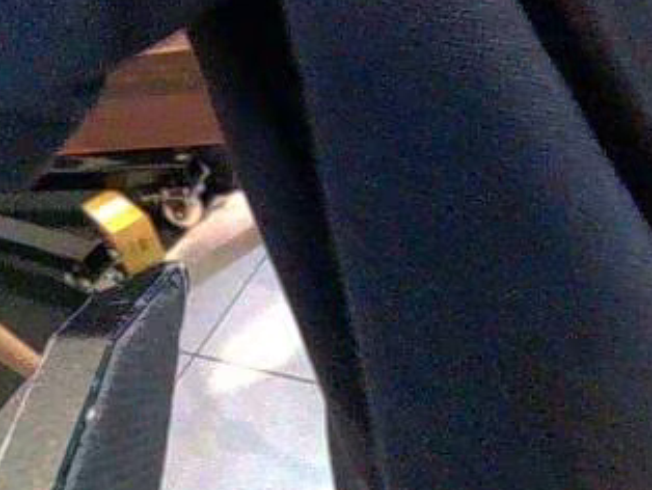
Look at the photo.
**What depth does the camera see the point at (117,478) at, in millimetres? Leave out the unit.**
86

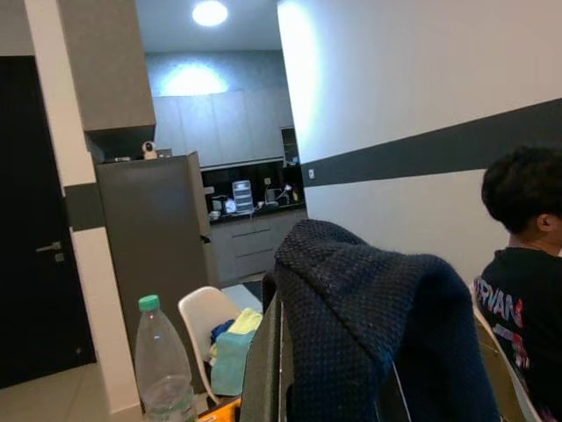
**What depth does the camera see the navy knit @ (369,334) at, in millimetres? Leave out the unit.**
61

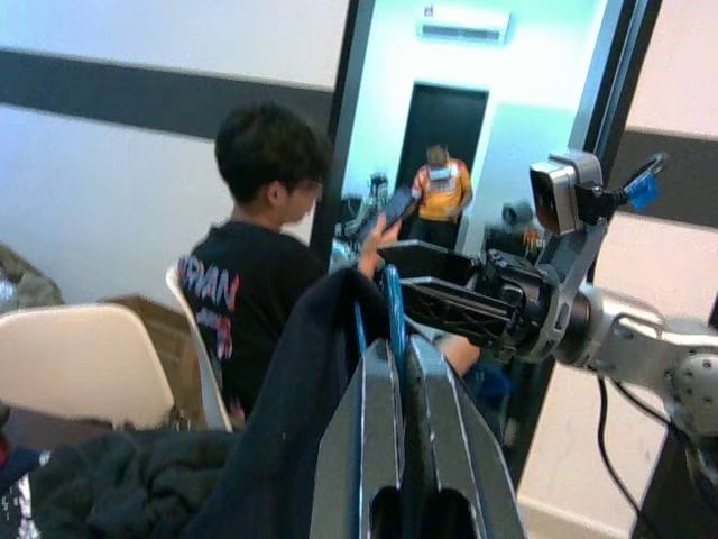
**What depth does the camera see the point at (549,348) at, in millimetres? Leave out the unit.**
283

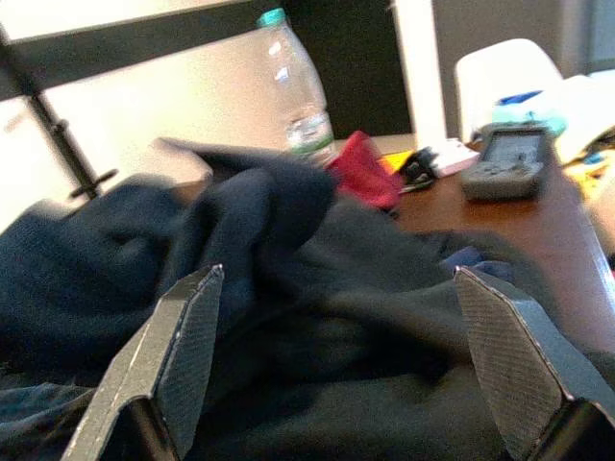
**What depth does the camera see the point at (472,64) at, in millimetres? Leave out the unit.**
1082

